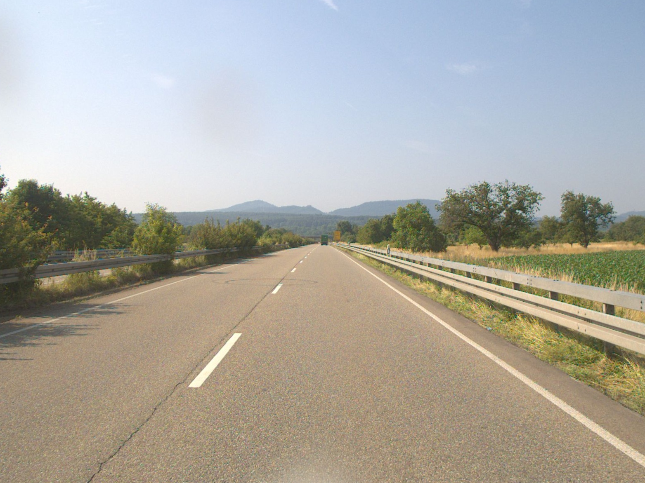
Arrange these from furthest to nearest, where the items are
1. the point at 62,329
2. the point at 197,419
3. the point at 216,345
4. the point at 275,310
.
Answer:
the point at 275,310 → the point at 62,329 → the point at 216,345 → the point at 197,419

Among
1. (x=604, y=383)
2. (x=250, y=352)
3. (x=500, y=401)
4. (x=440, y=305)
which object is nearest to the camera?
(x=500, y=401)

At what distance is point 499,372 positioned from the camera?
25.6 feet

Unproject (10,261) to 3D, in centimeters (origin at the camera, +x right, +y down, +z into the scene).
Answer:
(-647, 39, 1400)

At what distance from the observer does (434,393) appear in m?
6.74

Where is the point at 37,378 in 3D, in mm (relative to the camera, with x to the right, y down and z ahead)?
(-3161, 1451, 7475)

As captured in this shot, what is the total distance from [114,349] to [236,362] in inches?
80.1

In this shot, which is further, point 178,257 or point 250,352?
point 178,257

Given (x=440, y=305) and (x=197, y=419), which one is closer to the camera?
(x=197, y=419)

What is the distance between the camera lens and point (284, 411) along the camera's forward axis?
5.97 m

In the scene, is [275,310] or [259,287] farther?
[259,287]

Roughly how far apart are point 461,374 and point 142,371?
3700mm

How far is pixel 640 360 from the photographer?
25.4 feet

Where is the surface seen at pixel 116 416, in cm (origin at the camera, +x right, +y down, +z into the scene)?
(-179, 145, 583)

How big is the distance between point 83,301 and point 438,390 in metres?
11.9

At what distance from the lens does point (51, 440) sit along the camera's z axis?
16.9ft

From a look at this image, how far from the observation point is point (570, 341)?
9.42 m

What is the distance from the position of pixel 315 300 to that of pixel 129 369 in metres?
8.96

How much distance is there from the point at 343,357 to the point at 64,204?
7694 centimetres

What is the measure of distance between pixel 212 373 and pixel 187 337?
9.60 ft

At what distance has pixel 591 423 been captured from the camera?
5.67 metres

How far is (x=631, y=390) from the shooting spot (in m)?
7.25

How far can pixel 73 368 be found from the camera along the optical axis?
804cm
